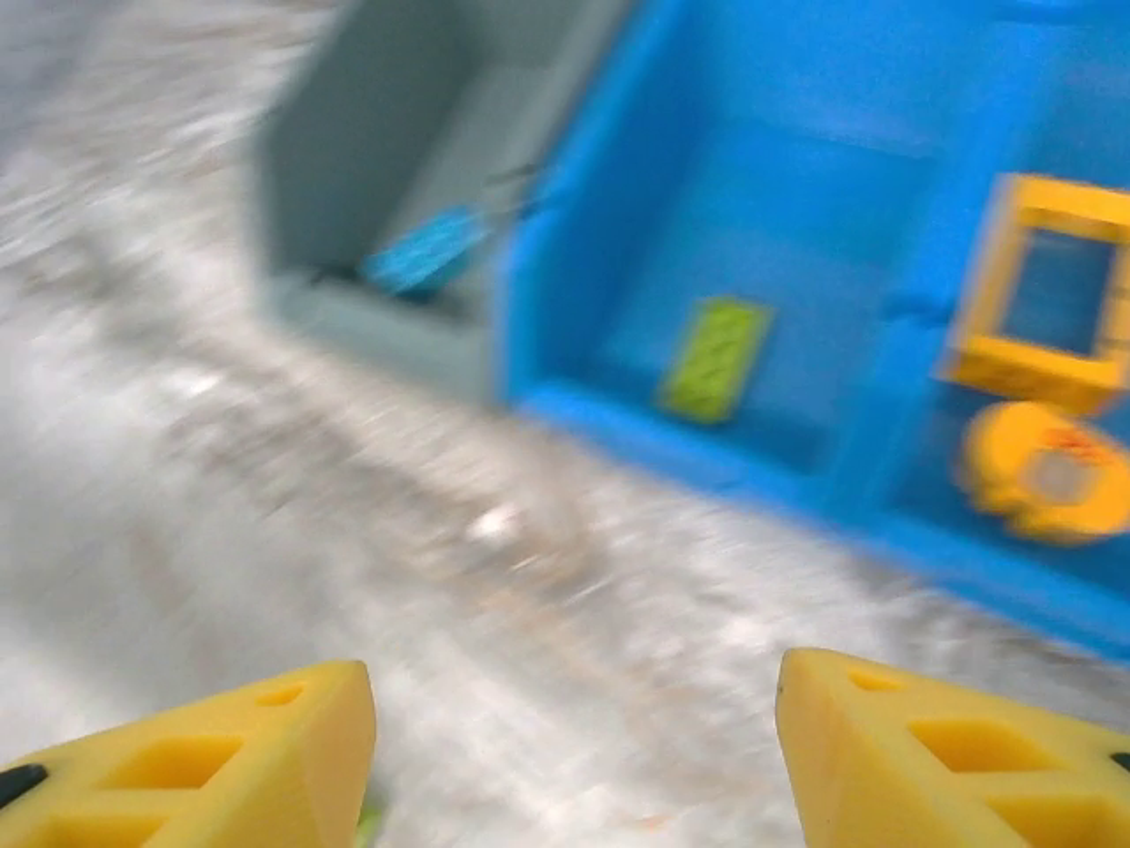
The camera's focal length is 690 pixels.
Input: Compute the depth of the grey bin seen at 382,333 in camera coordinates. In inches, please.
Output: From the viewpoint of this photo, the grey bin seen at 382,333 is 13.4 inches away.
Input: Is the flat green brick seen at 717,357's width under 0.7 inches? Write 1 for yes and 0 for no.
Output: 0
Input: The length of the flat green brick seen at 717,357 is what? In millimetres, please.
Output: In real life, the flat green brick seen at 717,357 is about 68 millimetres long.
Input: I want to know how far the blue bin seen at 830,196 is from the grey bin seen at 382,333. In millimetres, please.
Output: Measured in 3D, the distance from the blue bin seen at 830,196 to the grey bin seen at 382,333 is 249 millimetres.
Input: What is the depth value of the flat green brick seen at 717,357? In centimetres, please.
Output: Relative to the camera, the flat green brick seen at 717,357 sits at a depth of 34.2 centimetres.
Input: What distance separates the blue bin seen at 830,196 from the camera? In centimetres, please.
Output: The camera sees the blue bin seen at 830,196 at a depth of 37.2 centimetres.
